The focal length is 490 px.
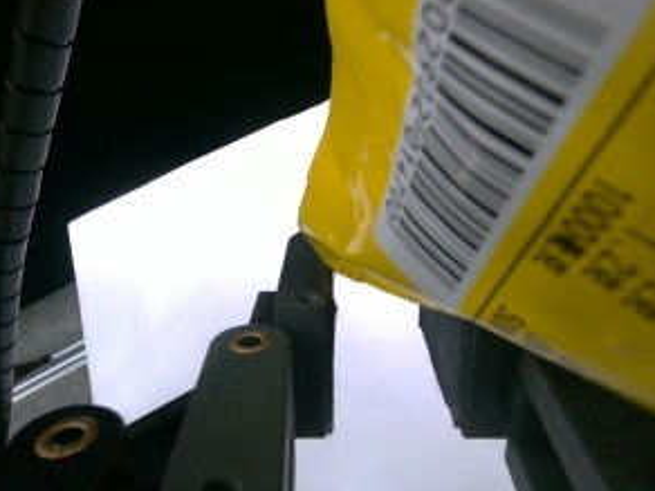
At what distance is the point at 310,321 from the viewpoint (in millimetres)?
81

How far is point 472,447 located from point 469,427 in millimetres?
115

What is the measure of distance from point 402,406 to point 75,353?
1.255 m

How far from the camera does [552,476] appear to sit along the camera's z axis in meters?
0.069

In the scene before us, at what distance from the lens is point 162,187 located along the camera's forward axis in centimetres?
37.5

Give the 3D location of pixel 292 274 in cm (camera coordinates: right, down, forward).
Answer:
(-0.6, 0.5, 9.1)

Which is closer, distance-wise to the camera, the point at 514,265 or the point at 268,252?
the point at 514,265

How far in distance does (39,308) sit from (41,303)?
19 mm

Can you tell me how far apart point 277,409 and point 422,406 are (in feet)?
0.512

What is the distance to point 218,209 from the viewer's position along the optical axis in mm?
336

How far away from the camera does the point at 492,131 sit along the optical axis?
48mm

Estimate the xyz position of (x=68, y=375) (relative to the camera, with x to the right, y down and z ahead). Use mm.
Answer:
(-632, 318, 1204)

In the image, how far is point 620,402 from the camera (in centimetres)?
6.0

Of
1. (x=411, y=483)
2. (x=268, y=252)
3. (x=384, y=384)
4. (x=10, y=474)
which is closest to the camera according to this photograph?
(x=10, y=474)

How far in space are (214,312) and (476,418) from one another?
20.9cm

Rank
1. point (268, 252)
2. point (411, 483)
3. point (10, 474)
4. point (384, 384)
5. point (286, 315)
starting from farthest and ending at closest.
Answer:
1. point (268, 252)
2. point (384, 384)
3. point (411, 483)
4. point (286, 315)
5. point (10, 474)

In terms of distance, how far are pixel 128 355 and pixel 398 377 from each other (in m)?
0.149

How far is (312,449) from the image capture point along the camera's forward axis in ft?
0.666

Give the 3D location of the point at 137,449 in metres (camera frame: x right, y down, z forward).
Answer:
(-0.024, 0.026, 0.063)

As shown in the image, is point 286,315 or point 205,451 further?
point 286,315

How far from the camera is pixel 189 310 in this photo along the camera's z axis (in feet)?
0.914

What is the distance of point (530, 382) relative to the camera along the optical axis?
69 millimetres

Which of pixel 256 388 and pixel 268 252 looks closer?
pixel 256 388
